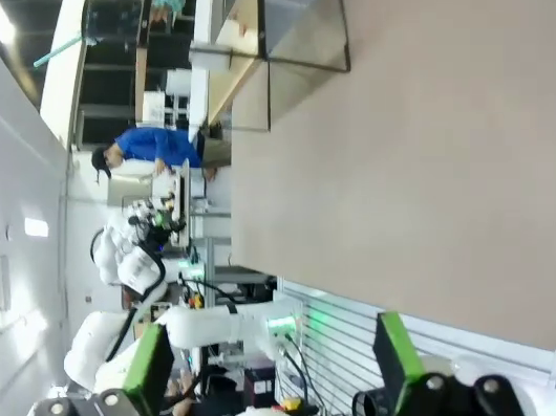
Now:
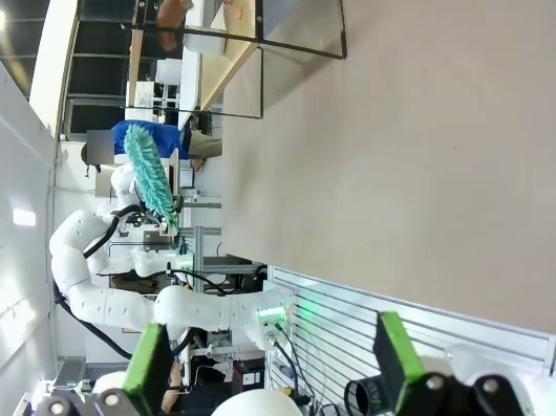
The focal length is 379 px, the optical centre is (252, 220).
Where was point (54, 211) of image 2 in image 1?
[66, 221]
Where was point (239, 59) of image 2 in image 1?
[244, 74]
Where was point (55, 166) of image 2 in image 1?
[66, 176]
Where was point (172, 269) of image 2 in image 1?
[184, 279]
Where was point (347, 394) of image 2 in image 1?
[355, 403]
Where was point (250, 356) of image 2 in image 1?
[261, 365]
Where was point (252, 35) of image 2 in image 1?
[255, 51]
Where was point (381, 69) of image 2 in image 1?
[384, 82]
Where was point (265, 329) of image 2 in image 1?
[275, 339]
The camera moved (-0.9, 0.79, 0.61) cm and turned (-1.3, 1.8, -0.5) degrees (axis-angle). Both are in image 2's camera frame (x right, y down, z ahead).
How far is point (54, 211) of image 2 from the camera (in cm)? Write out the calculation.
In image 1: (66, 221)
Lens distortion: too large to triangulate
Depth ≈ 544.5 cm
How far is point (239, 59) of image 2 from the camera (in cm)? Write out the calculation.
In image 1: (244, 74)
Lens distortion: too large to triangulate
Depth ≈ 62.6 cm
